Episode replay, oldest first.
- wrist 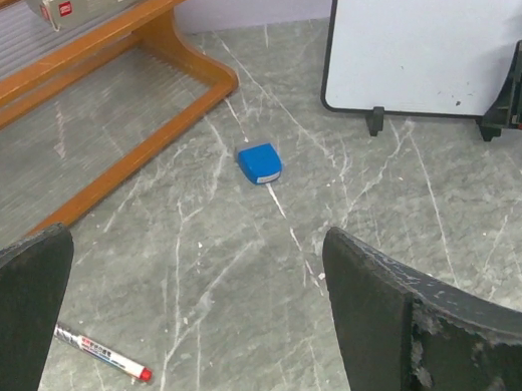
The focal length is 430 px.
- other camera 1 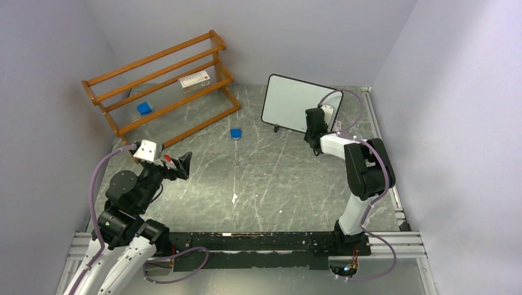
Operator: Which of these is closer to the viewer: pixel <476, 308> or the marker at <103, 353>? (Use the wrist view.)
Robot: Pixel <476, 308>.
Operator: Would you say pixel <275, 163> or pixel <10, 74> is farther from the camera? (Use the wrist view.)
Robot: Pixel <275, 163>.
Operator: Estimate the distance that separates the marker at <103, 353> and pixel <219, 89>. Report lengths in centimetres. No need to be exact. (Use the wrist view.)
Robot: 36 cm.
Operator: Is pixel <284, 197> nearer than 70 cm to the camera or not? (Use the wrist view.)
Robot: Yes.
